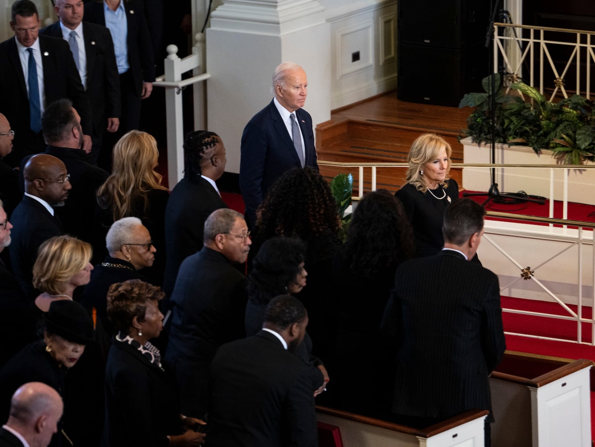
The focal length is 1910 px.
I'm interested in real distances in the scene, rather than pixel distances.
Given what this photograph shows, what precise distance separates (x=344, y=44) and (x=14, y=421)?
12.2 m

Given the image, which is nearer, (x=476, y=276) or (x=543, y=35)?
(x=476, y=276)

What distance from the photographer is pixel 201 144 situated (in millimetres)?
8319

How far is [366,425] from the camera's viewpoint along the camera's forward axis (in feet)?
22.1

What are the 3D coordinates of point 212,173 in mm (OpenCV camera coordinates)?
(-373, -221, 8374)

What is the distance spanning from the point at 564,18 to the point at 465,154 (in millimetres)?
3088

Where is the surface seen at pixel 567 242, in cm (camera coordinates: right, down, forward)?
(173, 12, 1222)

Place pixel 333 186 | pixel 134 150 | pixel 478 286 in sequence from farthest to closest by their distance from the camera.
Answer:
1. pixel 333 186
2. pixel 134 150
3. pixel 478 286

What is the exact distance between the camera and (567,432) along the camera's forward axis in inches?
304

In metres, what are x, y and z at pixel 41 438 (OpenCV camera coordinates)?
(-0.67, 0.56, 4.96)

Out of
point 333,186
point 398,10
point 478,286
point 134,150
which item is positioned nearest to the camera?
point 478,286

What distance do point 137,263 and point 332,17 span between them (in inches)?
360

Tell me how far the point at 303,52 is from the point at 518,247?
3.24 m

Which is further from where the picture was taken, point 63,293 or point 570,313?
point 570,313

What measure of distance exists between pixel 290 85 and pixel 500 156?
6079 millimetres

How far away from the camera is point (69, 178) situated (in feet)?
30.3

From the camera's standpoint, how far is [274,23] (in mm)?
14734

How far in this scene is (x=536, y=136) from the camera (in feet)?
49.7

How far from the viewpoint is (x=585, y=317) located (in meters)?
12.2

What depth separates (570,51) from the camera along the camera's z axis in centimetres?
1843

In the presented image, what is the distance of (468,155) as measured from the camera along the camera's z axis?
51.3ft

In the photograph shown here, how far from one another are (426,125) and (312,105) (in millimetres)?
1099
